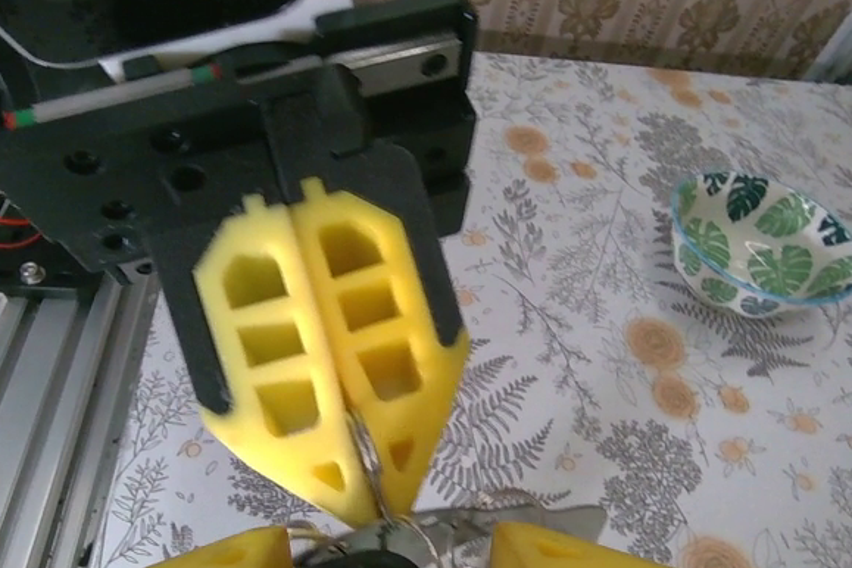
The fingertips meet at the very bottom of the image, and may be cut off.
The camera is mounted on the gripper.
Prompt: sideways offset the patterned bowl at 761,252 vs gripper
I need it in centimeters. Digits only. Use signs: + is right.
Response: +27.6

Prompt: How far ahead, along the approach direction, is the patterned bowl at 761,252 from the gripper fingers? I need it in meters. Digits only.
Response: 0.330

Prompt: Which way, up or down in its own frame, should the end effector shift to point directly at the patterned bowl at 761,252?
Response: down

